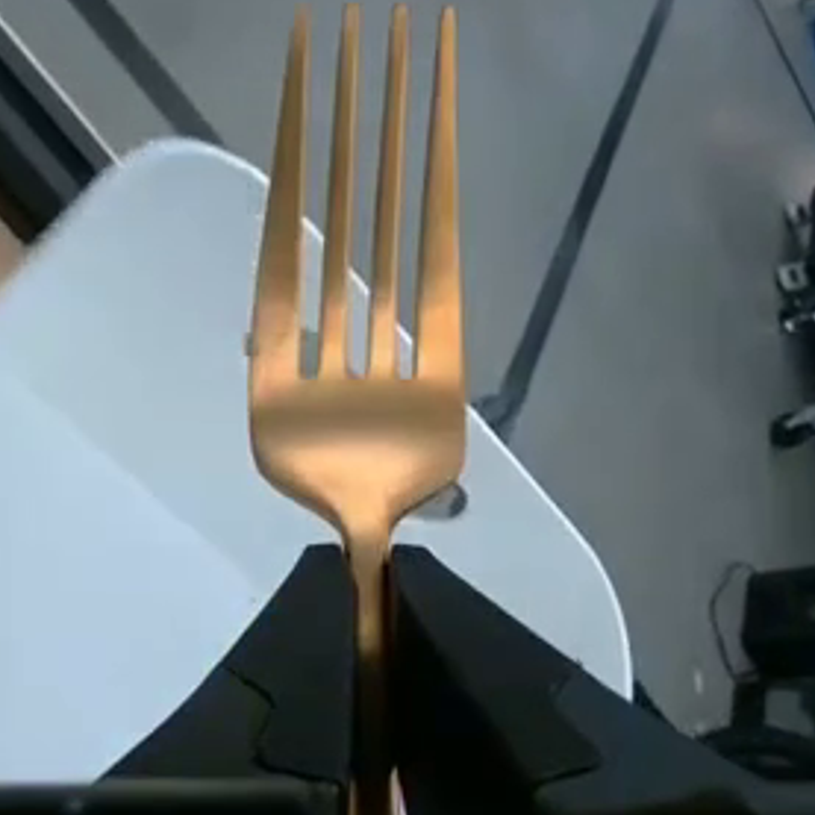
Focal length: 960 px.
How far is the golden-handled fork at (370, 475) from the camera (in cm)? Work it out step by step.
True size ≈ 2.3 cm
Opposite edges: (263, 475), (457, 475)
Size in pixels = 457 - 263 = 194 px
Depth = focal length · true size / size in pixels = 960 · 2.3 / 194 = 11.4 cm
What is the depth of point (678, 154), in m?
2.945
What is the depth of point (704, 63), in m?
3.346
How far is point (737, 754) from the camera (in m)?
2.157
